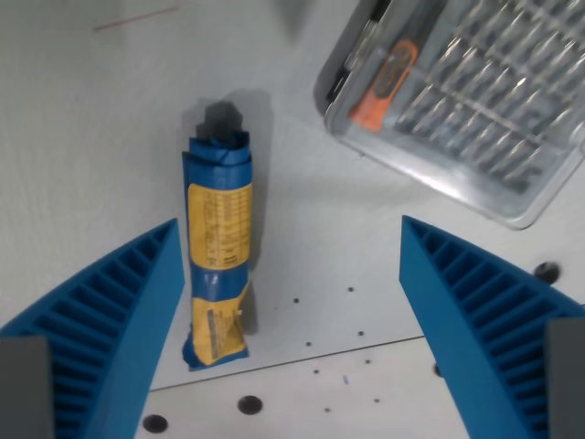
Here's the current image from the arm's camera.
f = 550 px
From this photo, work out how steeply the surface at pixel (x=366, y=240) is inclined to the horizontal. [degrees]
0
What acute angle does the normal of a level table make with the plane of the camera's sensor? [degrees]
64
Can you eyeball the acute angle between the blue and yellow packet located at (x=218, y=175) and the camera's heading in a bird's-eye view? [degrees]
6
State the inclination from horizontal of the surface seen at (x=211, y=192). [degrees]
26
